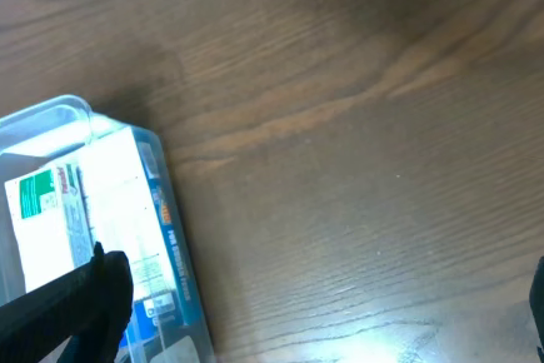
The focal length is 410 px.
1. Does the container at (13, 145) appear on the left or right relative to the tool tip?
Left
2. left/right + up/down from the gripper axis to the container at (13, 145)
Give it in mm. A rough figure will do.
254 mm left, then 67 mm down
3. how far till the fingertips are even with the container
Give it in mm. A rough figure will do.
215 mm
